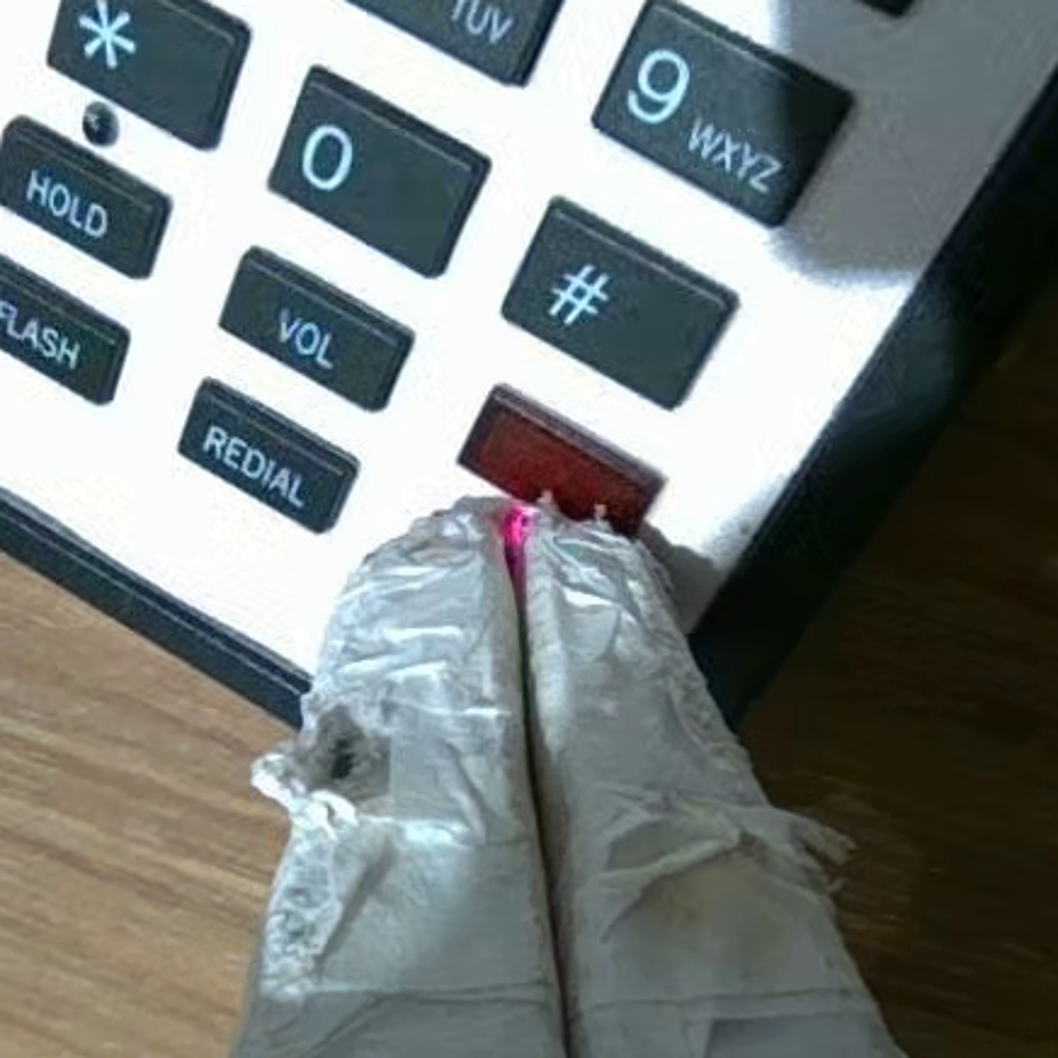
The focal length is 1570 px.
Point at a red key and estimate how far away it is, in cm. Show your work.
Location: (564, 457)
Endpoints: (475, 425), (648, 511)
Size in the image = sqrt((648 - 475)**2 + (511 - 425)**2) = 193 px
Physical size ~ 1.5 cm
Distance = focal length * physical size / size in the image = 1570 * 1.5 / 193 = 12.2 cm
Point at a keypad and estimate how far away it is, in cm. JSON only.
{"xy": [389, 49], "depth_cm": 11.3}
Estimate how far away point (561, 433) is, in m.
0.12
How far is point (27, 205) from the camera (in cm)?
12.9
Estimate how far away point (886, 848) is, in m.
0.17
